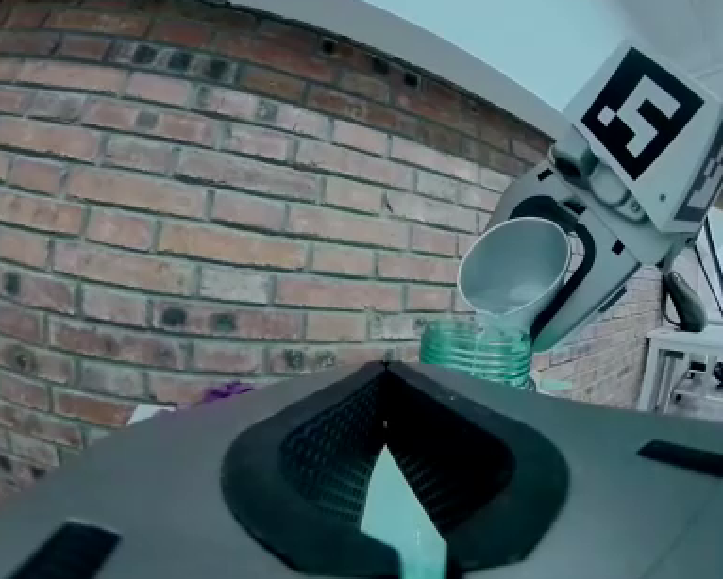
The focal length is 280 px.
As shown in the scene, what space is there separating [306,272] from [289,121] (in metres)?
0.26

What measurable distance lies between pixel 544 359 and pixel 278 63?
0.99 meters

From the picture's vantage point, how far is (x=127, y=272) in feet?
1.22

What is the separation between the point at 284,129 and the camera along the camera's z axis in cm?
42.4

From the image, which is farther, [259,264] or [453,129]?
[453,129]

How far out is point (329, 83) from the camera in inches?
17.27

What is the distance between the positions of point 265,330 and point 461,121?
602mm

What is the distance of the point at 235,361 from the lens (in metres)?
0.45

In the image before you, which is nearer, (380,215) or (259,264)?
(259,264)

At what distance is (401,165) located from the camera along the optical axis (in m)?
0.52

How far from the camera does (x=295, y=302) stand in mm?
471

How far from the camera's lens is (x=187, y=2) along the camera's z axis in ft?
1.03

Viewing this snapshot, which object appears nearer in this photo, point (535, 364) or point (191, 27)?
point (191, 27)

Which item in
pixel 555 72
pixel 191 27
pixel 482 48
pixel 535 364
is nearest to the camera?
pixel 191 27

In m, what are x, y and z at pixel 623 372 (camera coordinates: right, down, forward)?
(1.228, 0.465, 1.079)

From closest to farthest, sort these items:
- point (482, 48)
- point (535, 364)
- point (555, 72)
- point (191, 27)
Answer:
point (191, 27) < point (482, 48) < point (555, 72) < point (535, 364)

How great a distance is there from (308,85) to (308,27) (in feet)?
0.44

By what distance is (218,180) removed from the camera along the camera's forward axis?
0.40m

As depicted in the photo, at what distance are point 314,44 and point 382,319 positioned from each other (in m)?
0.55

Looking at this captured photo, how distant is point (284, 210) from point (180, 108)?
0.24 metres

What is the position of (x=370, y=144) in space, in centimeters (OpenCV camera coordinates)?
(1.5, -27.0, 48.6)

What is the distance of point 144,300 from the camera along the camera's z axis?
0.39 metres

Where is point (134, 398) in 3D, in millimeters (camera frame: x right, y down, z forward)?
(-356, 189, 396)
